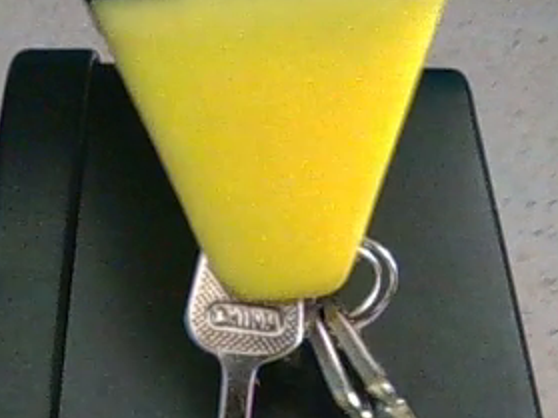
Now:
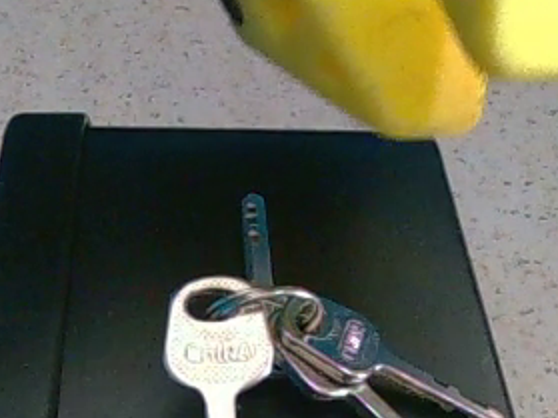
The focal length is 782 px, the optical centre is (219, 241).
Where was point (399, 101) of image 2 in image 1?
moved
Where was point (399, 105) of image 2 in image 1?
moved
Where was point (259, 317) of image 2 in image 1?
moved
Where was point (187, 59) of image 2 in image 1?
hidden
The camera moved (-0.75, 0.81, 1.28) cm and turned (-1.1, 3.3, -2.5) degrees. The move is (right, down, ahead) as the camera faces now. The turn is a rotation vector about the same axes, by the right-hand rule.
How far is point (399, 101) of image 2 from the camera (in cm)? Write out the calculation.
In image 1: it moved, so can't triangulate
Depth ≈ 9.9 cm
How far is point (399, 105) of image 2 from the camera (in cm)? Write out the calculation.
In image 1: it moved, so can't triangulate
Depth ≈ 9.9 cm
